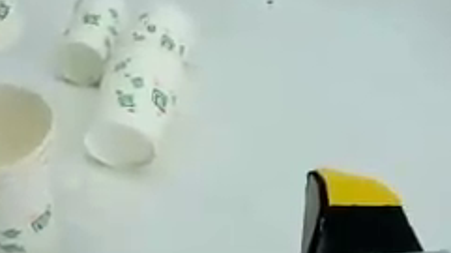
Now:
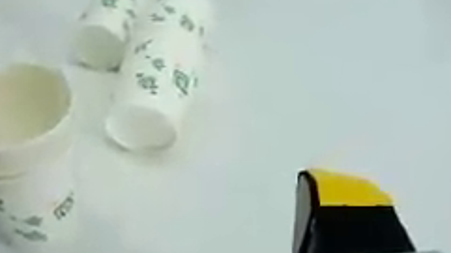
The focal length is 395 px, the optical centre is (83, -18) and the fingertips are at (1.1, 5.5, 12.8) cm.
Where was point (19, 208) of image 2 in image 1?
out of view
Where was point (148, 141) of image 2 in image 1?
[127, 157]
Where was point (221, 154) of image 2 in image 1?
[200, 171]
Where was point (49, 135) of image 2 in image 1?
[27, 149]
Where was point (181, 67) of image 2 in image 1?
[160, 85]
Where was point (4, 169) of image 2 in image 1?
out of view
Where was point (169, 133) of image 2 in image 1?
[147, 151]
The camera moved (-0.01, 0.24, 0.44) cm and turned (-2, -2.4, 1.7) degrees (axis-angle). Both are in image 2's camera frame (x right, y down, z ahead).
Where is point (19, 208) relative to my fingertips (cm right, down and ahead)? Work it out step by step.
Same point in image 1: out of view, so can't triangulate
Depth ≈ 17.7 cm
Right of the camera ≈ -3.3 cm
Down from the camera ≈ 11.6 cm
Offset = (right, down, depth) - fingertips = (-3.3, 11.6, 17.7) - (1.1, 5.5, 12.8) = (-4.4, 6.1, 4.9) cm
If I closed now, would that point be between the fingertips? no
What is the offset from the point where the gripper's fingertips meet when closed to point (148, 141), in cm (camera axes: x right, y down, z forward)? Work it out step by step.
Same point in image 1: (127, 157)
Lens distortion: too large to triangulate
Depth ≈ 26.6 cm
Right of the camera ≈ 4.7 cm
Down from the camera ≈ 11.5 cm
Offset = (right, down, depth) - fingertips = (4.7, 11.5, 26.6) - (1.1, 5.5, 12.8) = (3.6, 6.0, 13.8) cm
If I closed now, would that point be between the fingertips? no
